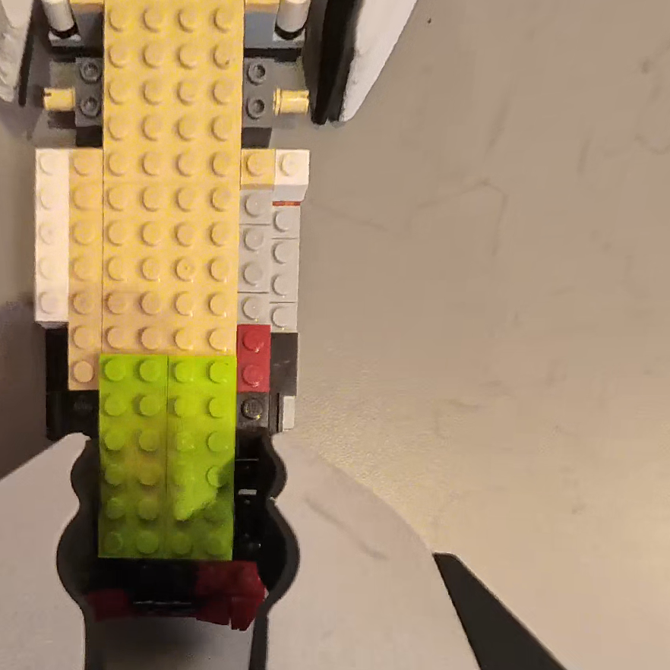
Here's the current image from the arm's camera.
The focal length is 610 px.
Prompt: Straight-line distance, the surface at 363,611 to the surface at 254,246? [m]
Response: 0.097 meters

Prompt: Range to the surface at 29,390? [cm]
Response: 15.4 centimeters

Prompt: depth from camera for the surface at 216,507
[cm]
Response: 13.5 centimeters

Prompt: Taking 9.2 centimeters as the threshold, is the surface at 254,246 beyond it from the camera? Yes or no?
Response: yes

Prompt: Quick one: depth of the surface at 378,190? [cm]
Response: 18.4 centimeters

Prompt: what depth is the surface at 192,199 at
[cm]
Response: 15.0 centimeters

